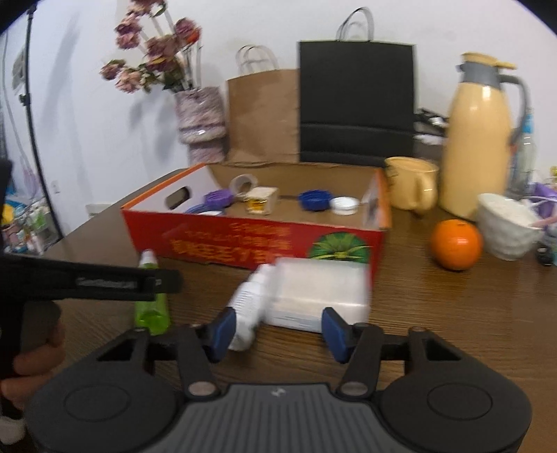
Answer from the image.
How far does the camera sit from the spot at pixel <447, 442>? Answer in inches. 1.3 inches
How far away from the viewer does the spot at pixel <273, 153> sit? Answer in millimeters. 601 millimeters
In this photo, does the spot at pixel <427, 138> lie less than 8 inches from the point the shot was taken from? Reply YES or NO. NO
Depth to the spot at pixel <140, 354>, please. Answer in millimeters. 69 millimeters
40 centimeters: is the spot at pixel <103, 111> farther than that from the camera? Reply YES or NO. YES
